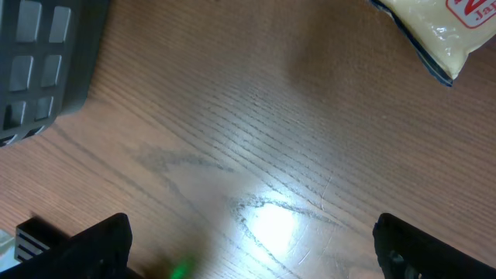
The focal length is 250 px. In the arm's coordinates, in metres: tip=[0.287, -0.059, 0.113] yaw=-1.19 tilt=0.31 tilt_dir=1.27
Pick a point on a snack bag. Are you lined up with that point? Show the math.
Snack bag: at (448, 26)
Spot straight below the gripper: (283, 143)
Offset right in the picture ≈ 0.087 m
Offset up in the picture ≈ 0.082 m
Picture right, in the arm's axes = (cos(yaw), sin(yaw)) = (cos(-1.19), sin(-1.19)) = (0.372, -0.928)
Picture up, in the arm's axes = (-sin(yaw), cos(yaw)) = (0.928, 0.372)
Move = offset right × picture right + offset up × picture up = 0.087 × (0.372, -0.928) + 0.082 × (0.928, 0.372) = (0.108, -0.050) m
Goal = tip + move = (0.287, -0.059) + (0.108, -0.050) = (0.395, -0.109) m
Distance to move = √(0.108² + (-0.050)²) = 0.119 m
Lined up (within 0.02 m)? 0.119 ≥ 0.02, so no
